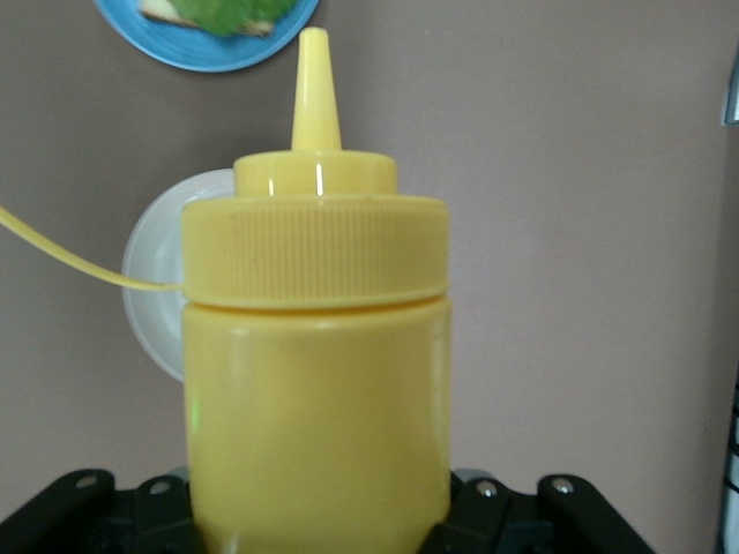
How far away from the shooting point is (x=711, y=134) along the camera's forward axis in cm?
39.2

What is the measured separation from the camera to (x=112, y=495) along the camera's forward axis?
0.107 m

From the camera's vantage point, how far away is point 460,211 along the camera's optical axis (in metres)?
0.399

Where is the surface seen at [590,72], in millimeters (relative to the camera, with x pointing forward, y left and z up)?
(383, -189, 179)

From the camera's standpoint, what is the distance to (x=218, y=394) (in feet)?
0.265

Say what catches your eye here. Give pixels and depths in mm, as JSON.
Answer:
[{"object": "bottle", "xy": [318, 347], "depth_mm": 76}]

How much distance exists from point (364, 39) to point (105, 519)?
38.4cm

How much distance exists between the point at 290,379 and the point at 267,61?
1.224ft

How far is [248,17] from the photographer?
1.165ft

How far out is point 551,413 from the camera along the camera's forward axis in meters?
0.425

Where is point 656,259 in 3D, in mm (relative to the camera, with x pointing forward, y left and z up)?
(406, -260, 18)

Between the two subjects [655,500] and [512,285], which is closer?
[512,285]

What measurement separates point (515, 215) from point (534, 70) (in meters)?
0.124

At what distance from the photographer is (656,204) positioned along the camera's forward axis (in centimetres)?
39.9

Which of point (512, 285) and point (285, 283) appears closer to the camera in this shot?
point (285, 283)

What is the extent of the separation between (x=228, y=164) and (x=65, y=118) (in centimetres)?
14.6

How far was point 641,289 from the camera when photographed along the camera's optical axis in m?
0.410
